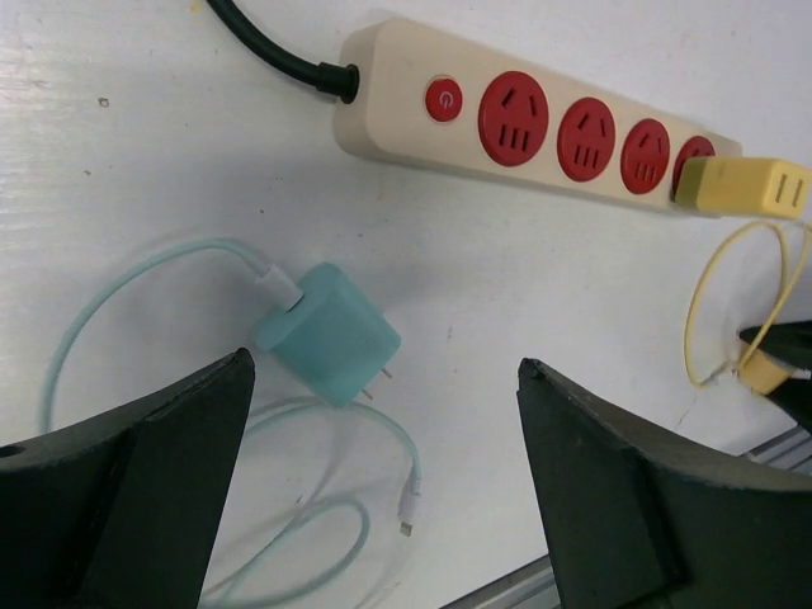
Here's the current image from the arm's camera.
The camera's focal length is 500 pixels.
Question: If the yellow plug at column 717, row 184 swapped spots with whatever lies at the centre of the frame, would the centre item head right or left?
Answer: Right

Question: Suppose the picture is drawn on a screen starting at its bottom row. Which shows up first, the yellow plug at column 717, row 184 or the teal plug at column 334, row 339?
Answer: The teal plug

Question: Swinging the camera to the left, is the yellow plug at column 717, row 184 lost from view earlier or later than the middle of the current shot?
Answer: Earlier

